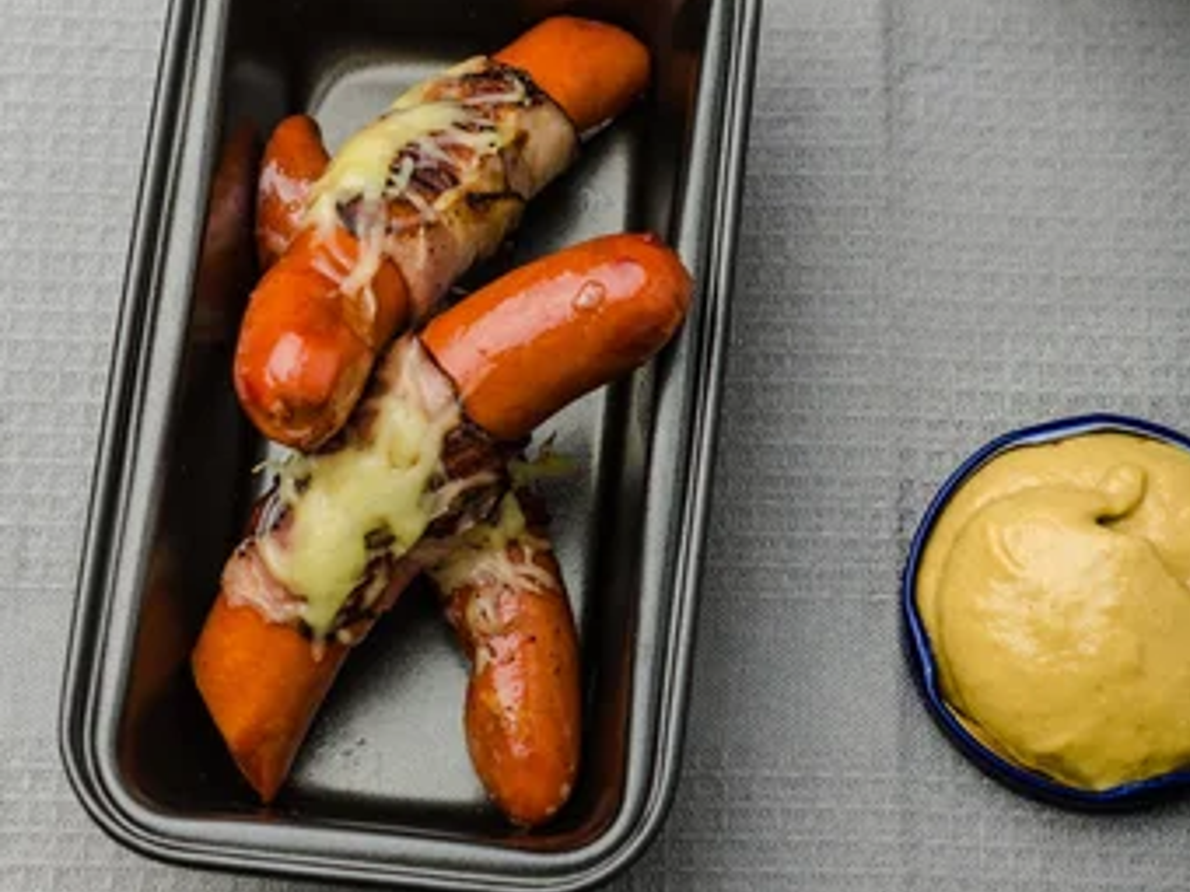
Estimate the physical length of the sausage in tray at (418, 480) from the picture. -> 11.6 cm.
